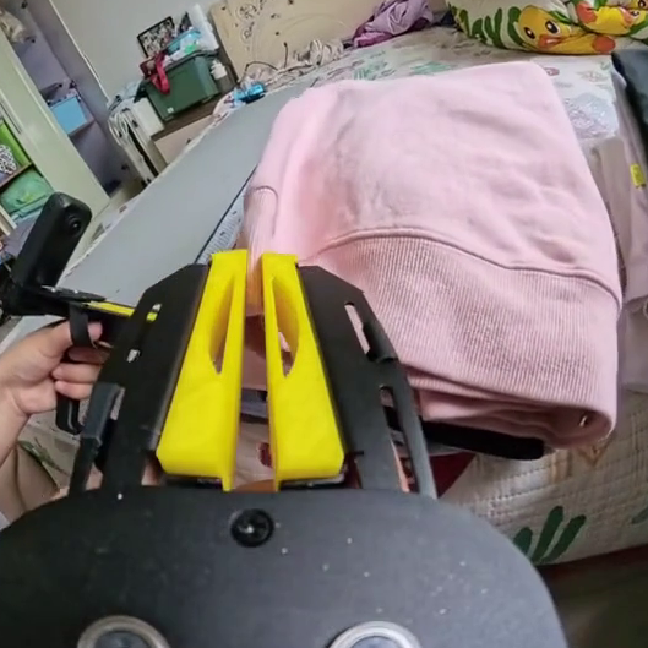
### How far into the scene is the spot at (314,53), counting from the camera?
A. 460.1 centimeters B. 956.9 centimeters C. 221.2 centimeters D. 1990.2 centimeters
C

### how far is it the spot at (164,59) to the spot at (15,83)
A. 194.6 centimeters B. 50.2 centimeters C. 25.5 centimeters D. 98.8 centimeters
A

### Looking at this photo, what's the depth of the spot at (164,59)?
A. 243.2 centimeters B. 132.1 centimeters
A

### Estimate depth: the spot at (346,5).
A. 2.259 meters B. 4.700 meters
A

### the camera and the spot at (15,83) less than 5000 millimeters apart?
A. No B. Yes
B

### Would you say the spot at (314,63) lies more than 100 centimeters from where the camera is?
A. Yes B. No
A

